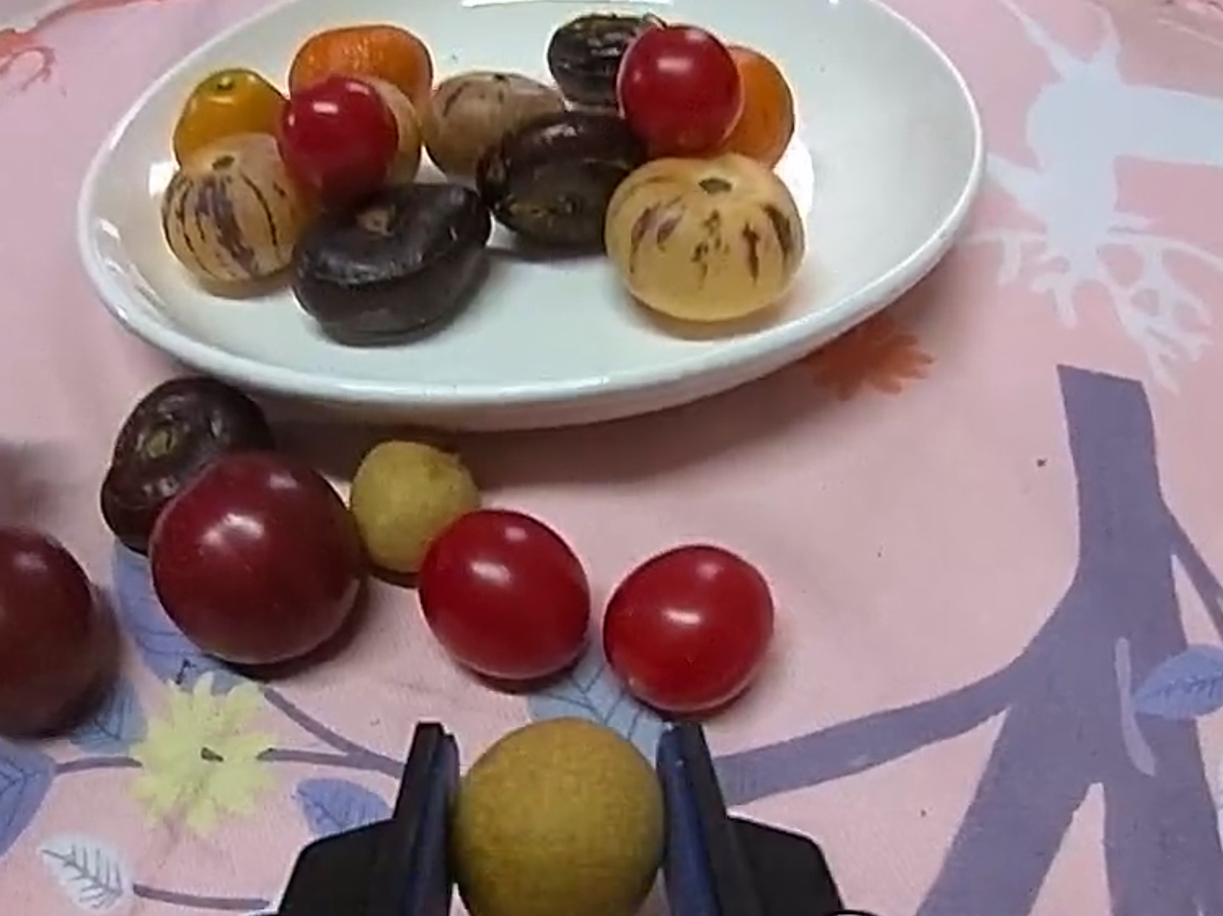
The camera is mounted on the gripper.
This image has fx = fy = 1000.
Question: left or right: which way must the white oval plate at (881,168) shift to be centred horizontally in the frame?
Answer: left

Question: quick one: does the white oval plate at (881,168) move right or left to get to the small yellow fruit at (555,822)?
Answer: left

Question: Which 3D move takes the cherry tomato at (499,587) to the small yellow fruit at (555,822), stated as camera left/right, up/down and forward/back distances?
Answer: 1.0 cm to the right, 1.9 cm down, 7.0 cm back

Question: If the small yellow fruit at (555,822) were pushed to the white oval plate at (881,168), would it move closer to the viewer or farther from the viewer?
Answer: farther

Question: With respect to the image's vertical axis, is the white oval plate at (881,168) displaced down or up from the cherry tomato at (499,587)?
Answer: up

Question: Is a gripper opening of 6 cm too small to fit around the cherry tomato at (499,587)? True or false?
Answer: false

